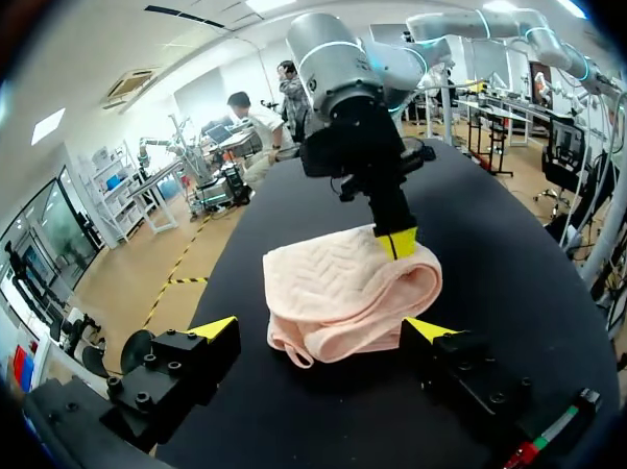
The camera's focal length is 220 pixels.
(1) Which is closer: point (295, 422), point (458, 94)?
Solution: Point (295, 422).
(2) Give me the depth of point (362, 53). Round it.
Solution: 8 in.
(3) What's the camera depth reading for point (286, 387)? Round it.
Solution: 8 in.
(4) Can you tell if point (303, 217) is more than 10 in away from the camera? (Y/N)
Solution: Y.
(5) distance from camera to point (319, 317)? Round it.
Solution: 9 in.
